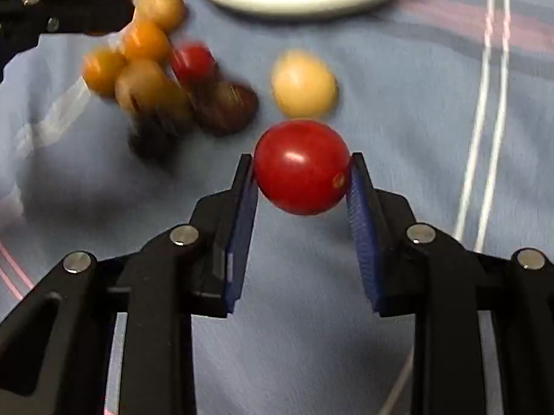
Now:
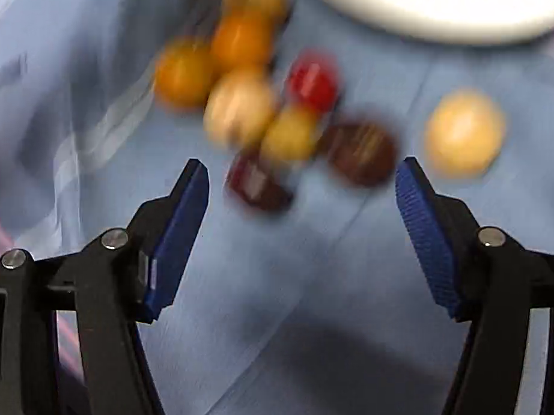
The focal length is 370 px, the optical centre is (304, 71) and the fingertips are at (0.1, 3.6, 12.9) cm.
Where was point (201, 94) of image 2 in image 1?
[115, 80]
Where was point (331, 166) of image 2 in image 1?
[205, 122]
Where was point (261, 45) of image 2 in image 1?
[159, 39]
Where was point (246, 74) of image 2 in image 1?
[143, 63]
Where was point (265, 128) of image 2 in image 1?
[155, 99]
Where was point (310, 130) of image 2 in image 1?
[189, 97]
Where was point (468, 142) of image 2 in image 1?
[304, 92]
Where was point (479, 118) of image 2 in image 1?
[314, 71]
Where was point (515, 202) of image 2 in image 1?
[359, 141]
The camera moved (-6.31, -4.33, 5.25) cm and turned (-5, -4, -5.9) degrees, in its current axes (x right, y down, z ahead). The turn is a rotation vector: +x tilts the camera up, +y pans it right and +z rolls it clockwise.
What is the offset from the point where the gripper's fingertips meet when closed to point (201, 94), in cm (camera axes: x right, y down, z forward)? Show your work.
Same point in image 1: (115, 80)
Lens distortion: significant, but it mostly cancels in the depth
Without the rotation = (115, 80) rotated by (5, 4, 5.9) degrees = (148, 30)
Disparity in y = 30 - 94 = -64 px
Pixels from centre = 30 - 71 = -41 px
Depth = (focal length × move down - pixels from centre × move ahead) / disparity = (370 × (-4.33) - (-41) × 5.25) / (-64) = (-1602.1 - (-215.25)) / (-64) = -1386.85 / (-64) = 21.7 cm
Right of the camera ≈ -6.2 cm
Down from the camera ≈ 1.4 cm
From the fingertips = (right, down, depth) - fingertips = (-6.2, 1.4, 21.7) - (0.1, 3.6, 12.9) = (-6.3, -2.2, 8.8) cm
Between the fingers? no
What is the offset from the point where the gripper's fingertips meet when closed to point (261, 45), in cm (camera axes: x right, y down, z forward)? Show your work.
Same point in image 1: (159, 39)
Lens distortion: too large to triangulate
Depth by eye ≈ 21.1 cm
Right of the camera = (x - centre x) × depth / focal length = (261 - 304) × 21.1 / 370 = -2.5 cm
Down from the camera = (y - centre y) × depth / focal length = (45 - 71) × 21.1 / 370 = -1.5 cm
From the fingertips = (right, down, depth) - fingertips = (-2.5, -1.5, 21.1) - (0.1, 3.6, 12.9) = (-2.6, -5.1, 8.2) cm
Between the fingers? no
